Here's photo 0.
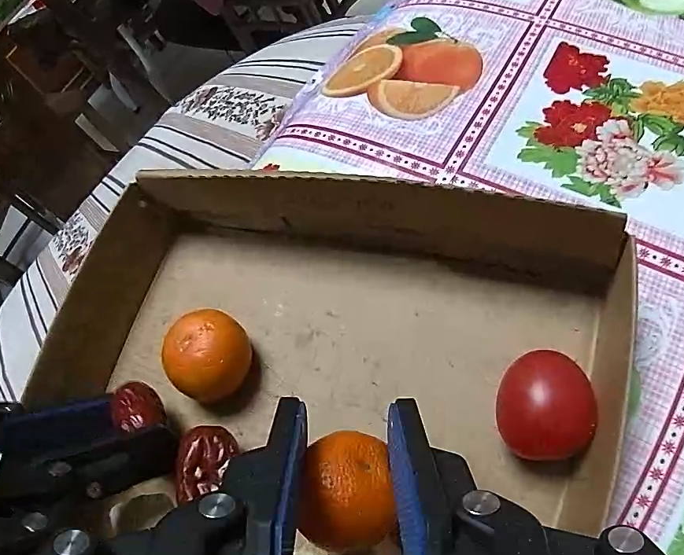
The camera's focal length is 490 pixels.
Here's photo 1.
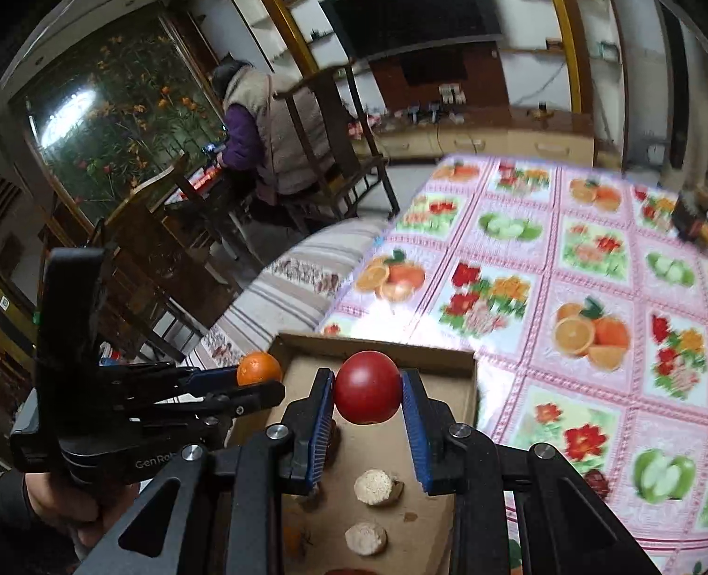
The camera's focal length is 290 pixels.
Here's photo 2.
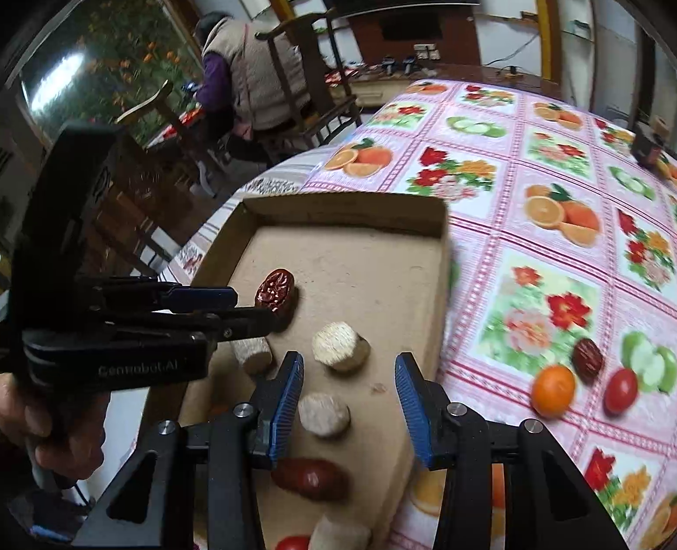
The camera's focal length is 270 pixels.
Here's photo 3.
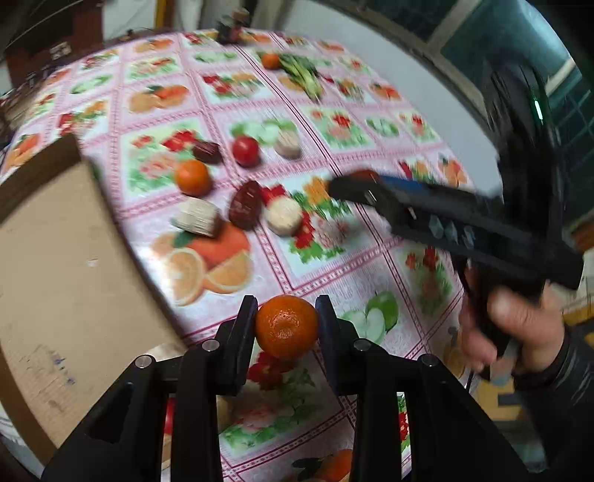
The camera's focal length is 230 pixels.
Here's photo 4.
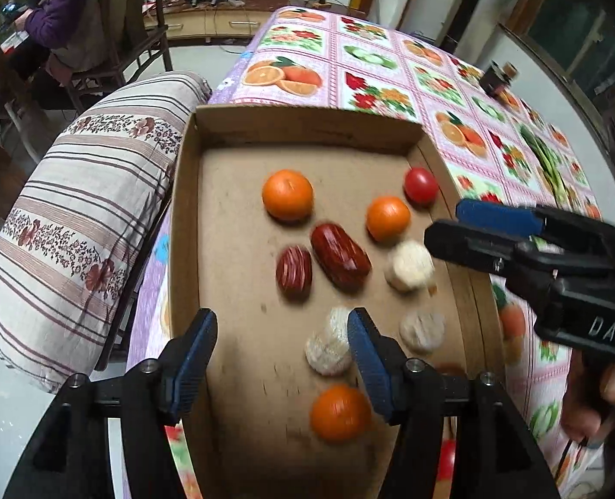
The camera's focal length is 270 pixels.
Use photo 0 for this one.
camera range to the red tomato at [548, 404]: 0.121 m
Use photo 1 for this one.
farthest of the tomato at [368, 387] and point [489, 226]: point [489, 226]
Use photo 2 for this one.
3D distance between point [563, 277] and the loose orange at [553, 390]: 0.101 m
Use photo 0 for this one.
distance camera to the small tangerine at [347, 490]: 0.106 m
